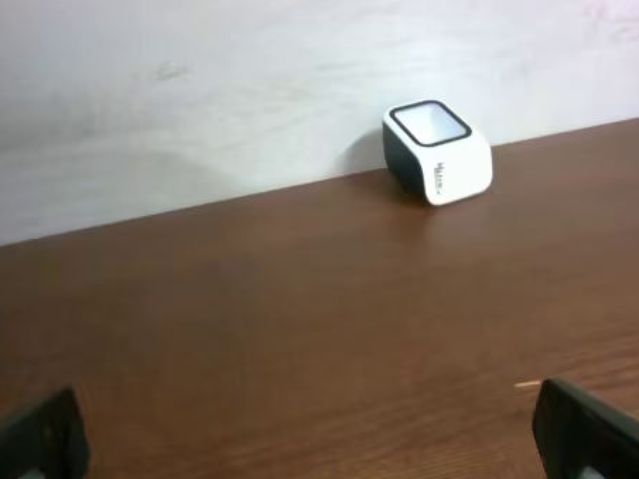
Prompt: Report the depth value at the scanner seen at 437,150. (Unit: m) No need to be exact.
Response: ~0.51 meters

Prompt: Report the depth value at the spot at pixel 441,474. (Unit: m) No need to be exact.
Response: ~0.25 meters

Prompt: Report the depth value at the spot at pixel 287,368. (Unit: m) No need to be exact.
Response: ~0.34 meters

